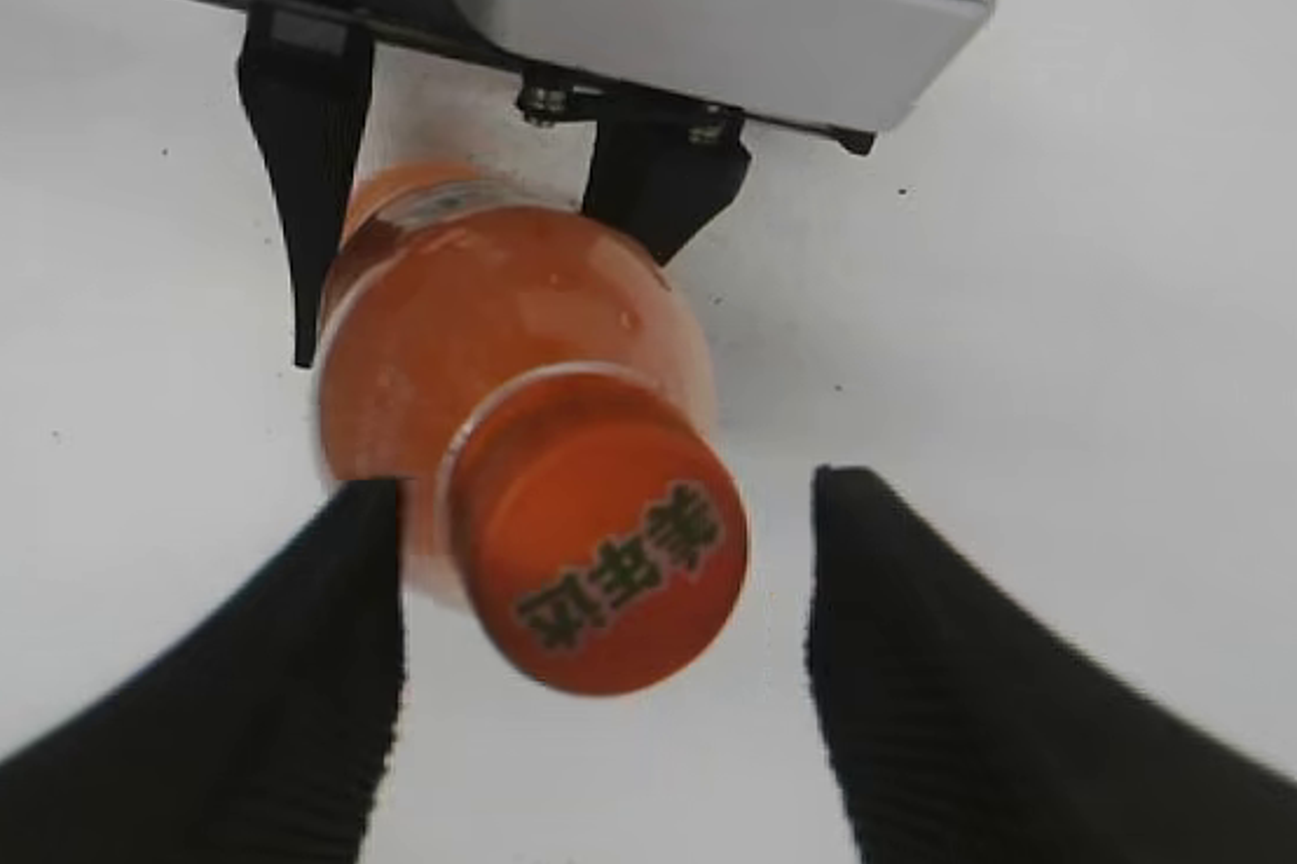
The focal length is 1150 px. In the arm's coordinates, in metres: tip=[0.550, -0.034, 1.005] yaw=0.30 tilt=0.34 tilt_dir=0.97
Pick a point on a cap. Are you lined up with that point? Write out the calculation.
Cap: pixel (598, 556)
Spot straight below the gripper: (614, 565)
Gap right in the image: about -0.004 m
Gap up in the image: about 0.005 m
Image right, in the arm's axes = (cos(yaw), sin(yaw)) = (cos(0.30), sin(0.30)) = (0.955, 0.296)
Image up, in the arm's axes = (-sin(yaw), cos(yaw)) = (-0.296, 0.955)
Move = gap right * image right + gap up * image up = -0.004 * (0.955, 0.296) + 0.005 * (-0.296, 0.955) = (-0.005, 0.004) m
Target = tip + move = (0.550, -0.034) + (-0.005, 0.004) = (0.545, -0.030) m
Length of the move = sqrt((-0.005)^2 + 0.004^2) = 0.006 m
Lined up (within 0.02 m)? 0.006 < 0.02, so yes
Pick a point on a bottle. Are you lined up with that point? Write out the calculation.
Bottle: pixel (506, 333)
Spot straight below the gripper: (614, 565)
Gap right in the image: about -0.006 m
Gap up in the image: about 0.021 m
Image right, in the arm's axes = (cos(yaw), sin(yaw)) = (cos(0.30), sin(0.30)) = (0.955, 0.296)
Image up, in the arm's axes = (-sin(yaw), cos(yaw)) = (-0.296, 0.955)
Move = gap right * image right + gap up * image up = -0.006 * (0.955, 0.296) + 0.021 * (-0.296, 0.955) = (-0.012, 0.018) m
Target = tip + move = (0.550, -0.034) + (-0.012, 0.018) = (0.538, -0.016) m
Length of the move = sqrt((-0.012)^2 + 0.018^2) = 0.022 m
Lined up (within 0.02 m)? 0.022 >= 0.02, so no
